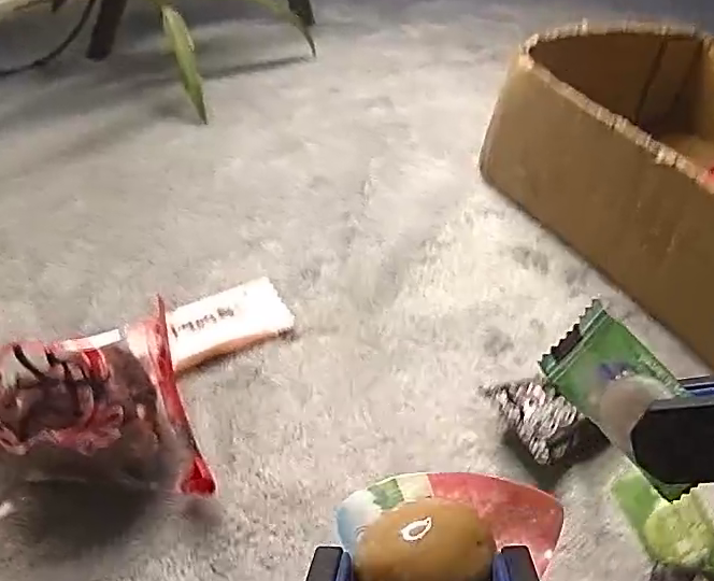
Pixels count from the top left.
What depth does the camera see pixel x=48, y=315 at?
About 200 mm from the camera.
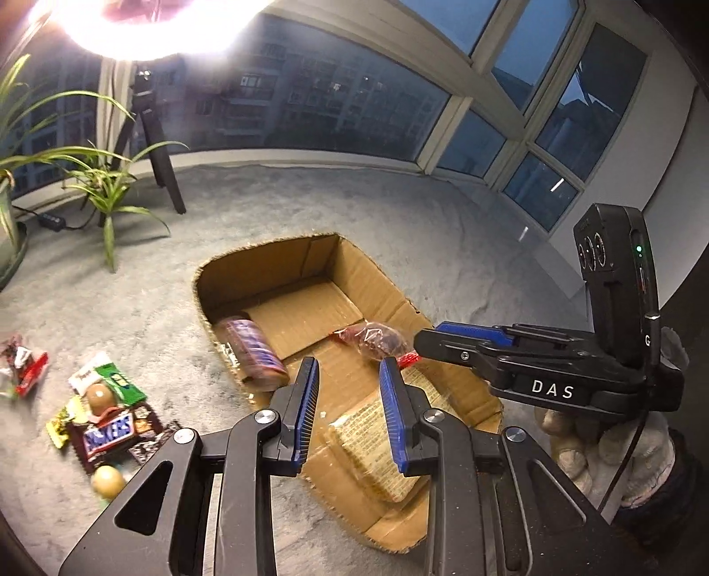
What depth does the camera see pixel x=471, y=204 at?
About 837 mm from the camera.
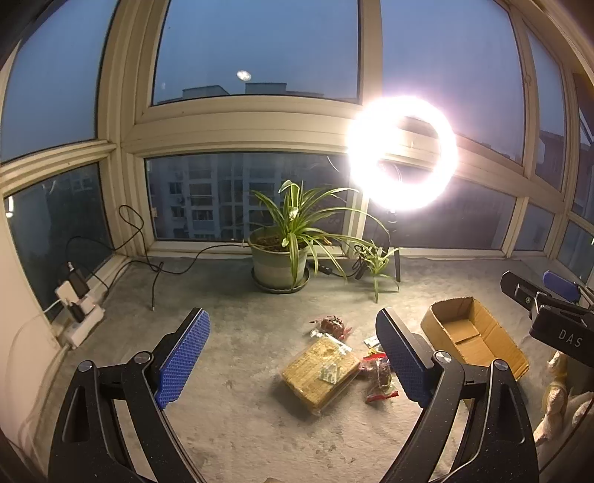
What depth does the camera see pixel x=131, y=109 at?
About 443 mm from the camera.
